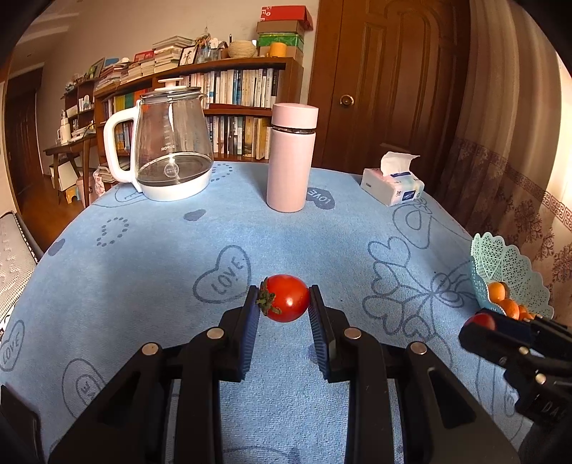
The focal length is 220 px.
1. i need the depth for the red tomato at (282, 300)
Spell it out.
Four inches.
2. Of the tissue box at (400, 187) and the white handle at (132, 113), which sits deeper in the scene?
The tissue box.
